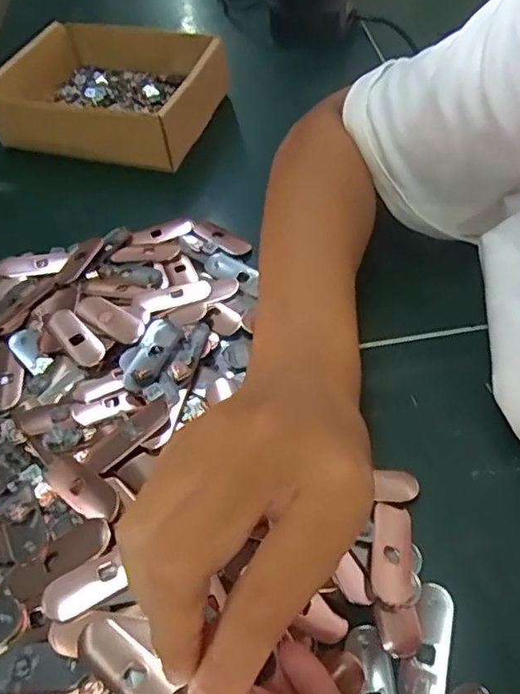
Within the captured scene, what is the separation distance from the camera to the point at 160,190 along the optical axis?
543 mm

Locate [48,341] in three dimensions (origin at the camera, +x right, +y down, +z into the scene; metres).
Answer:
(-0.127, -0.004, 0.359)

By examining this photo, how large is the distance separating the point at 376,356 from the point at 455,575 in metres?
0.127

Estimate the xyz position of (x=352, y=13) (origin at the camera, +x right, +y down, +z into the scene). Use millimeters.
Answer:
(98, -355, 607)

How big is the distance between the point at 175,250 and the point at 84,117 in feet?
0.453

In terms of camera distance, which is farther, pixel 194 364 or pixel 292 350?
pixel 194 364

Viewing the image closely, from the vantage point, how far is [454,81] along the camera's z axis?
284mm

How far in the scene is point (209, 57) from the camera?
0.487 m

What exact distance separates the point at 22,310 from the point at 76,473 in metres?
0.131

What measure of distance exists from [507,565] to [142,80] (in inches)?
19.45

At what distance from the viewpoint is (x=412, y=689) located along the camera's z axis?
0.805 feet

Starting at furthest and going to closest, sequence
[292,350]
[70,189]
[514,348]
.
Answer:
[70,189], [514,348], [292,350]

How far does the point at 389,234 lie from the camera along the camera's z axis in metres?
0.410

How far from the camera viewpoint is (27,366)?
0.361 meters

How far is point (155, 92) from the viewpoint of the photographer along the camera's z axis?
53.3 centimetres

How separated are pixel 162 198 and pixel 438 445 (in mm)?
357

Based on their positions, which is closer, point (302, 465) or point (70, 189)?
point (302, 465)

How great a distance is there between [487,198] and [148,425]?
24.5cm

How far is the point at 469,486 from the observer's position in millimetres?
295

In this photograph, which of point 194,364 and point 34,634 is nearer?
point 34,634

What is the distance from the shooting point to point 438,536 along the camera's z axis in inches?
11.03

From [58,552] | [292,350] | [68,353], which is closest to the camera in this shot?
[292,350]

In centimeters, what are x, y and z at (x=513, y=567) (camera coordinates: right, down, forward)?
(11.7, 10.1, 27.2)
